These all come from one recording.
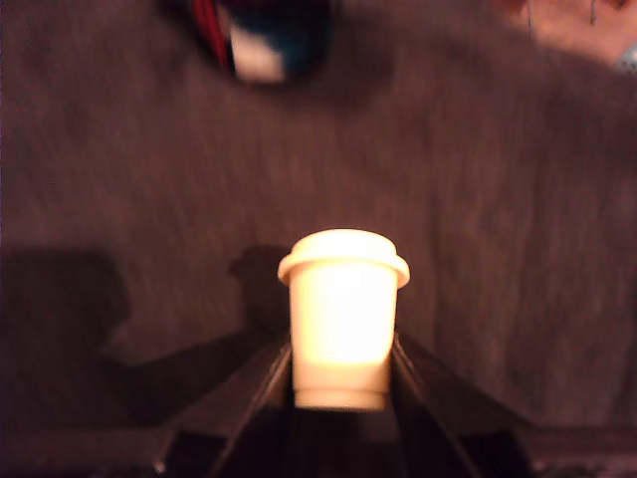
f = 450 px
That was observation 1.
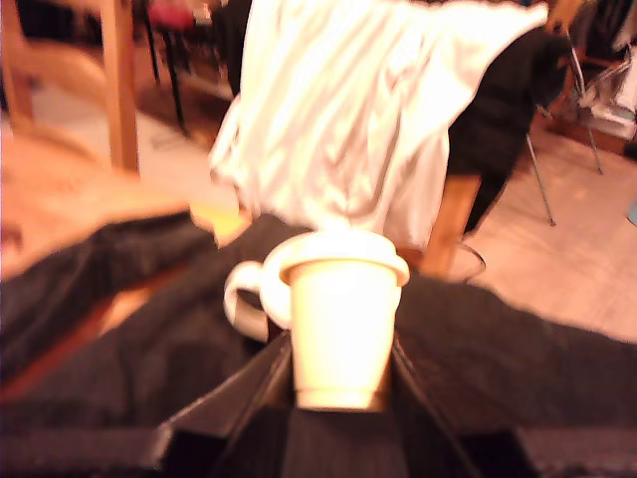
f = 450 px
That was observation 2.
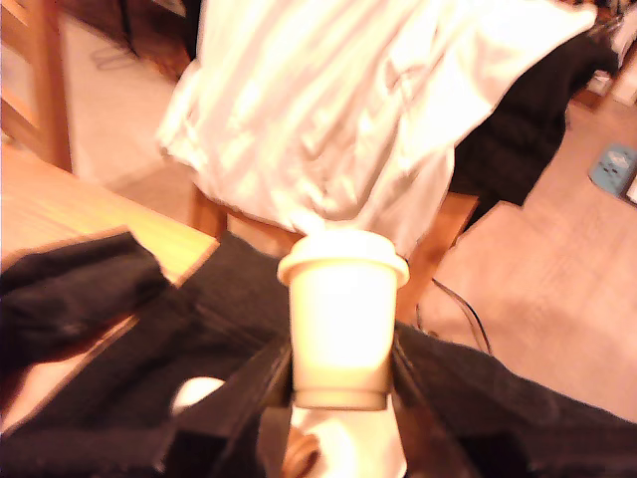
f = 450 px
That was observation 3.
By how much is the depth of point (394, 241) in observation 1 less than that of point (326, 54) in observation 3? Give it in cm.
23.9 centimetres

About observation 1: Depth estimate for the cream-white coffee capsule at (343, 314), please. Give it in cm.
11.2 centimetres

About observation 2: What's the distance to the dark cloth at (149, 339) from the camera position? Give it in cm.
31.5 centimetres

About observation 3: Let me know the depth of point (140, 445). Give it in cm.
5.4 centimetres

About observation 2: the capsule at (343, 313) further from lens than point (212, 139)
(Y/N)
N

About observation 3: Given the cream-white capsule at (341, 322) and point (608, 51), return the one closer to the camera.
the cream-white capsule at (341, 322)

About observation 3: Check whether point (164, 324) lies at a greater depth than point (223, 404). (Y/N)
Y

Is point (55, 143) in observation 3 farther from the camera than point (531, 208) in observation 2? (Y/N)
N

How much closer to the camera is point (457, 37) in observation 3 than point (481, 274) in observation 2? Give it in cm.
120.3 centimetres

